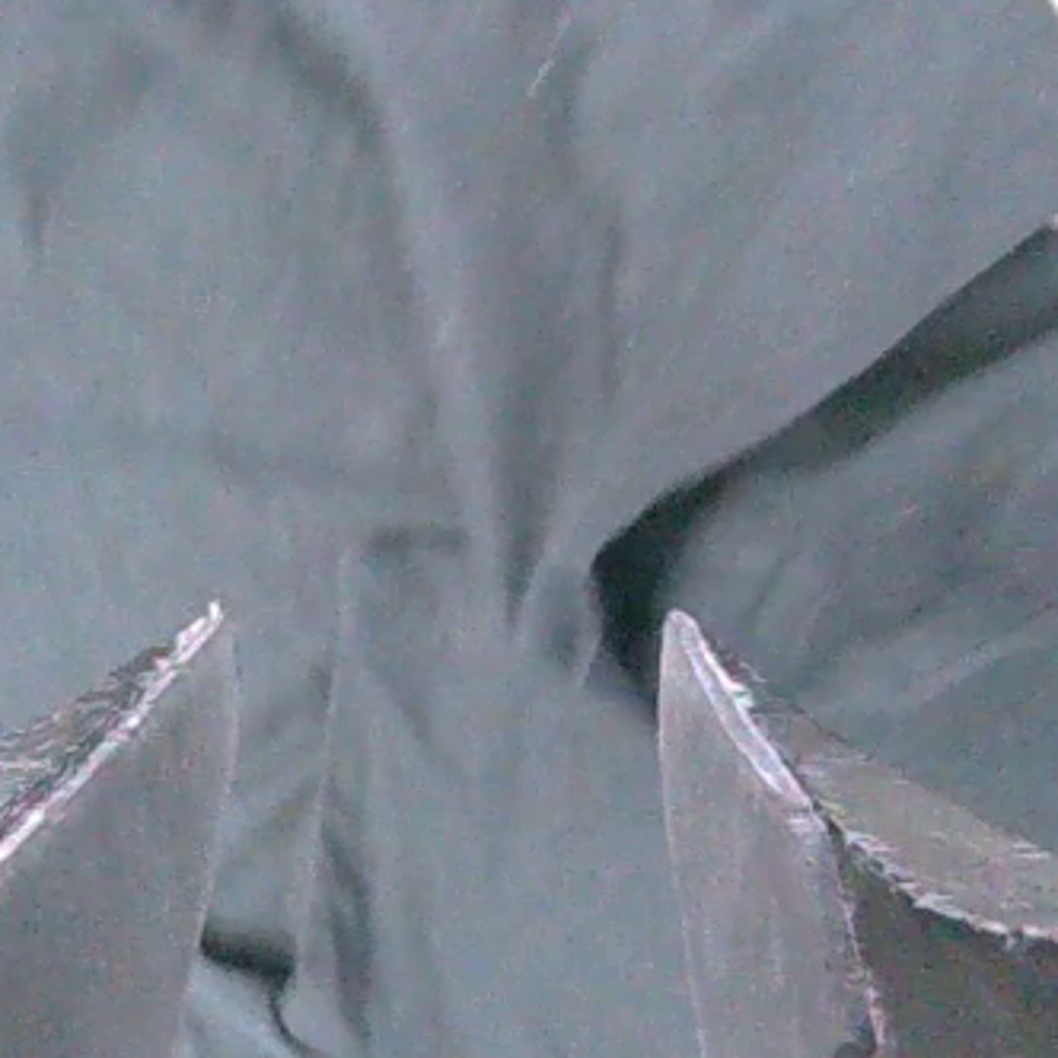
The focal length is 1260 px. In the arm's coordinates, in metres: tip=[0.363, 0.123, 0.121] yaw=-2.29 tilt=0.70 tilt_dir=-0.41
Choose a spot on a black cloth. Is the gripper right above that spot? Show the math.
Black cloth: at (438, 205)
Where the gripper would land: (603, 476)
Offset right in the picture ≈ -0.034 m
Offset up in the picture ≈ 0.053 m
Picture right, in the arm's axes = (cos(yaw), sin(yaw)) = (cos(-2.29), sin(-2.29)) = (-0.659, -0.752)
Picture up, in the arm's axes = (-sin(yaw), cos(yaw)) = (0.752, -0.659)
Move = offset right * picture right + offset up * picture up = -0.034 * (-0.659, -0.752) + 0.053 * (0.752, -0.659) = (0.062, -0.009) m
Target = tip + move = (0.363, 0.123) + (0.062, -0.009) = (0.425, 0.114) m
Distance to move = sqrt(0.062^2 + (-0.009)^2) = 0.063 m
Lined up (within 0.02 m)? 0.063 >= 0.02, so no
